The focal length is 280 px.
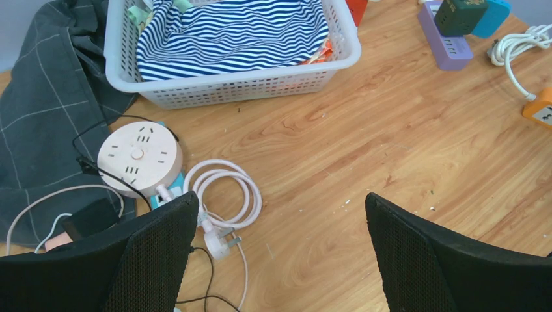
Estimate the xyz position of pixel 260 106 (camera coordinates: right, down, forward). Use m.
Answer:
(-0.035, -0.087, 0.474)

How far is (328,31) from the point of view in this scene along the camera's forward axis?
1.483ft

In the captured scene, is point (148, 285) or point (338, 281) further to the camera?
point (338, 281)

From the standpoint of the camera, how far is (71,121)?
0.40 meters

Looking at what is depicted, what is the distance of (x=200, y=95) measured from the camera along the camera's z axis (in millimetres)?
413

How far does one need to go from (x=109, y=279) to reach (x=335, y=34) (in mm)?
451

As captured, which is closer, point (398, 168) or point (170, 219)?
point (170, 219)

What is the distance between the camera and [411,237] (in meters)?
0.09

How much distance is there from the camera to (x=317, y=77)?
16.60 inches

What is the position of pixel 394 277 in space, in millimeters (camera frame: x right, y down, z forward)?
(43, 45, 105)

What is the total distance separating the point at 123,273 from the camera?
0.08 metres

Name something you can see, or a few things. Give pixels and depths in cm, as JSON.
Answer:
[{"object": "white basket", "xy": [241, 88], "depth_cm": 41.0}, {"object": "round pink socket", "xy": [138, 158], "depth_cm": 35.8}]

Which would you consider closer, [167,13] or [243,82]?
[243,82]

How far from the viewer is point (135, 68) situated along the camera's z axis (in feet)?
1.34

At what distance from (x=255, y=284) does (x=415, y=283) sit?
0.997 ft

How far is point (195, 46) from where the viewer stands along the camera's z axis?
0.44 m

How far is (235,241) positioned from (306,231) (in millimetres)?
99

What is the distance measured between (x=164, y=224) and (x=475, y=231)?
0.45m
